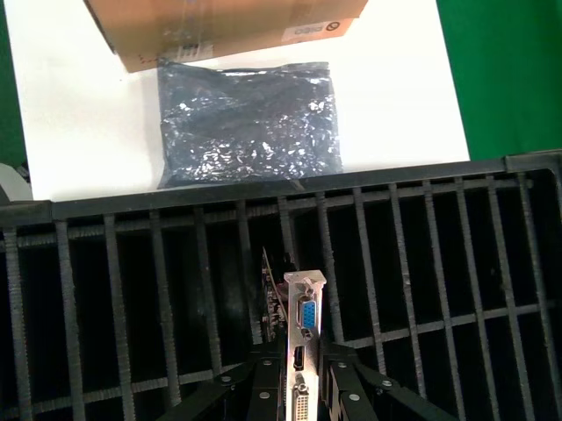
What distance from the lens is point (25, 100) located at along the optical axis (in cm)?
41.2

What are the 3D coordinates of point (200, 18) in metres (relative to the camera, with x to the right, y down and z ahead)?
(-0.088, -0.207, 0.364)

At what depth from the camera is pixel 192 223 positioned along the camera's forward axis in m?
0.315

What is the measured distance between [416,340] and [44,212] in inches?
14.09

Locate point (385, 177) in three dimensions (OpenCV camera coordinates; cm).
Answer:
(10.0, -3.5, 33.8)

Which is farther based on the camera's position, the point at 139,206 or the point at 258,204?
the point at 258,204

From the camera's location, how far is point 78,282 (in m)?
0.302

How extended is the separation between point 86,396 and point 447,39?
1.021 m

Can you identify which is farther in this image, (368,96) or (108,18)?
(368,96)

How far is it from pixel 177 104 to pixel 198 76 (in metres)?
0.047

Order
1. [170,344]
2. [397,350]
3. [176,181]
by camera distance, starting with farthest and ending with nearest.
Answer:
[176,181], [397,350], [170,344]

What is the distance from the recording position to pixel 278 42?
1.506 feet

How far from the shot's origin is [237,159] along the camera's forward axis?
43.0cm

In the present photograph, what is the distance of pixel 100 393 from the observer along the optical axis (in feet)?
0.940

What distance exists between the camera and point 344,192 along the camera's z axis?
1.134 feet

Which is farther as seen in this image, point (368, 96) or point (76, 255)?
point (368, 96)

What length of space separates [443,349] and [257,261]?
8.34 inches

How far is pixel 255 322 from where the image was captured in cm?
32.5

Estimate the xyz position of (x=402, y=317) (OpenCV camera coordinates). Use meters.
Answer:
(0.121, 0.106, 0.347)

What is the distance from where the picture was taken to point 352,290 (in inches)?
14.00

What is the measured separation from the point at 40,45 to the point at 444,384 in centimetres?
60.8

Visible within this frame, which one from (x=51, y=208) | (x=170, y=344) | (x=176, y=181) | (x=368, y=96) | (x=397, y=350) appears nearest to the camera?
(x=51, y=208)

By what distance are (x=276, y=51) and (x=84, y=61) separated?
245 millimetres
